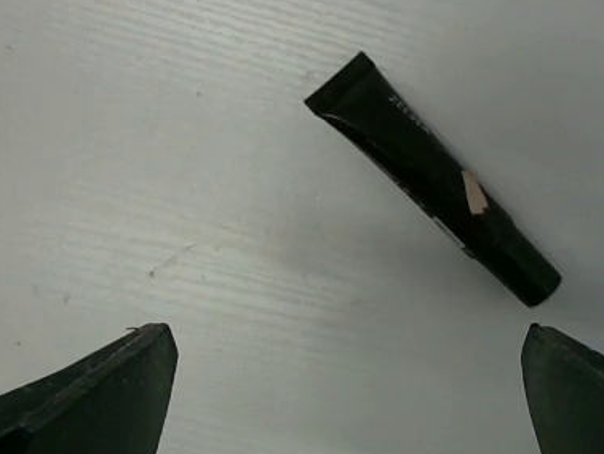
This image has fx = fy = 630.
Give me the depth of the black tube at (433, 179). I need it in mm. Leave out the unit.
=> 198
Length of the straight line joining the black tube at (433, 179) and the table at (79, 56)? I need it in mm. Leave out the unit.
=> 127
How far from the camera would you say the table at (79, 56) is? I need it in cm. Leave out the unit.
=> 22.0
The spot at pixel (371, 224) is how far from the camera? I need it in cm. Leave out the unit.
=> 21.4
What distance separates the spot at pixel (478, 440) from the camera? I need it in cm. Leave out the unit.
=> 22.4
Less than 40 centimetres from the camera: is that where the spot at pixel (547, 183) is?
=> Yep.
